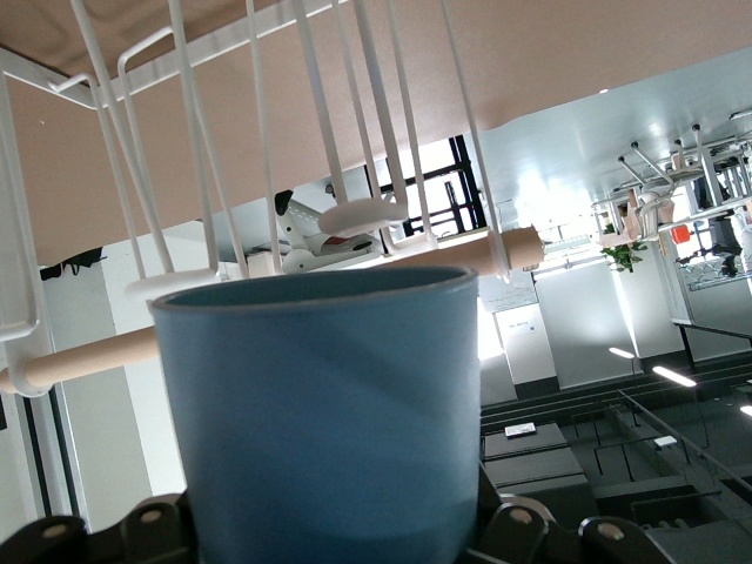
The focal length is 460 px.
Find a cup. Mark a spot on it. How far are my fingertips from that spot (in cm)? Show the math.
Where the fingertips would meet: pixel (351, 459), depth ≈ 16.4 cm
Cup: pixel (324, 388), depth ≈ 7.7 cm
Forward = object depth − fingertip depth = 7.7 − 16.4 = -8.7 cm
Right of the fingertips ≈ 0.1 cm
Down from the fingertips ≈ -4.5 cm
Total distance = √(forward² + right² + down²) = √((-8.7)² + 0.1² + (-4.5)²) = 9.8 cm
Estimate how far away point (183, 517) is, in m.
0.109
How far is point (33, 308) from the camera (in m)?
0.172
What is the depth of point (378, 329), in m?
0.077
